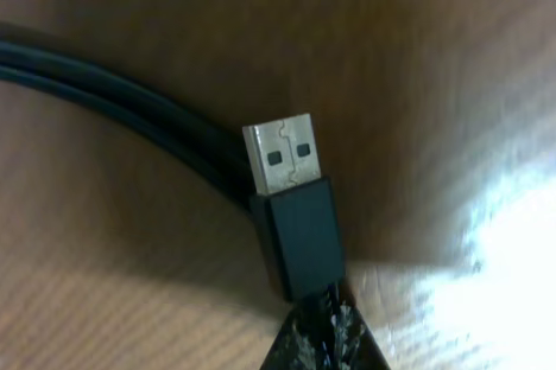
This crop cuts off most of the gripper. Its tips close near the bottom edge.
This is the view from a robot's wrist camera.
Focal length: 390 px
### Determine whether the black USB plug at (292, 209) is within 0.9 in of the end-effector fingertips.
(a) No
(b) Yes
a

